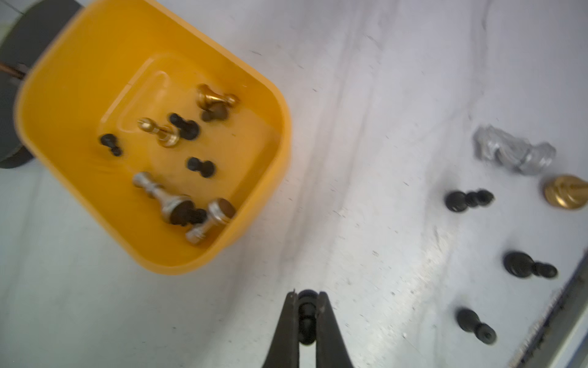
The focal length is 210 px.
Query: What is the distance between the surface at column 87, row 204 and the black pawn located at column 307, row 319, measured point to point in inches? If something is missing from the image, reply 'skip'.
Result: 7.4 inches
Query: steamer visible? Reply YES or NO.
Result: NO
